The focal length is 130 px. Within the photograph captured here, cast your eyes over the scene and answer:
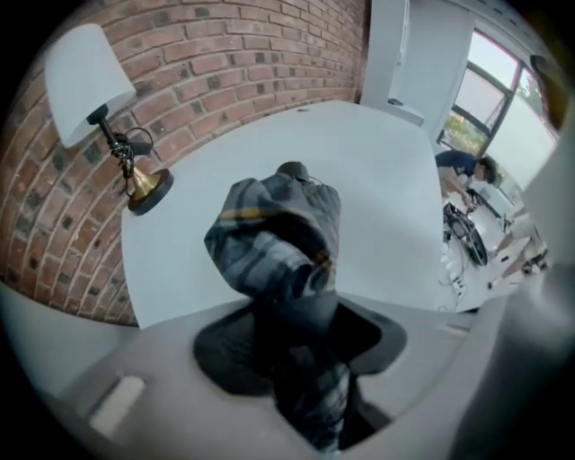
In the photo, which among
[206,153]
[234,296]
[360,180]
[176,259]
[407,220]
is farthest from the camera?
[206,153]

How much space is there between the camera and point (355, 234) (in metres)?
0.177

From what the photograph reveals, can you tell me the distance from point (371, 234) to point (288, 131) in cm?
36.8

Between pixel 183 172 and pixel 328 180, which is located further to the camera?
pixel 183 172

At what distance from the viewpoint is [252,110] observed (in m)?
0.401

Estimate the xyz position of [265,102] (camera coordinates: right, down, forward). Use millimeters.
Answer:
(-110, -487, 418)

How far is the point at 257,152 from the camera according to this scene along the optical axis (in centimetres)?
29.3

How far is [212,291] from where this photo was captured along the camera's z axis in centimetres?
13.8

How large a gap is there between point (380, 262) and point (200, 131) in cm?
54.1

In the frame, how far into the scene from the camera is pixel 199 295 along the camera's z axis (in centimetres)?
13.4

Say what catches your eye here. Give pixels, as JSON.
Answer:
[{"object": "umbrella", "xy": [280, 236]}]

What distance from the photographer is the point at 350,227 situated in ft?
0.598

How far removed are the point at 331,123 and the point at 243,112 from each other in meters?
0.314

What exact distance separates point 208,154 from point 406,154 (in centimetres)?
58.0

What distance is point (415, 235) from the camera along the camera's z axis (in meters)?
0.173

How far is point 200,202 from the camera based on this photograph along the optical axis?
0.211 m

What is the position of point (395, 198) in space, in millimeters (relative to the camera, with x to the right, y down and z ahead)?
(191, -53, 215)

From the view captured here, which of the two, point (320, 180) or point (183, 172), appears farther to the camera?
point (183, 172)
